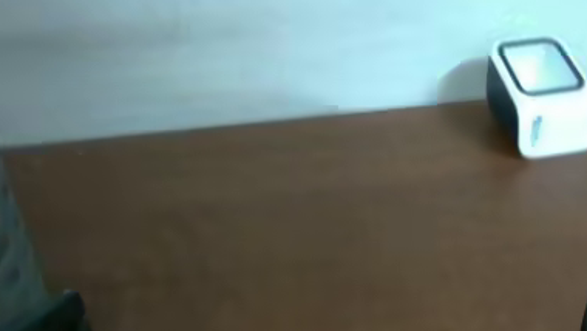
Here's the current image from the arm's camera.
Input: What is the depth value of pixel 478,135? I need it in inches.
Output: I'd say 22 inches.
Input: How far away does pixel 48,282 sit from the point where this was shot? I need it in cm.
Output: Depth: 46 centimetres.
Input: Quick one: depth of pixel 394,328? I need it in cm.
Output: That's 37 centimetres.
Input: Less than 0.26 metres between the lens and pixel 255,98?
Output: No
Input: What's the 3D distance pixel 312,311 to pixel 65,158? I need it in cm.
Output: Looks like 40 centimetres.
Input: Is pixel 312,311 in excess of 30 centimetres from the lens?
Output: Yes
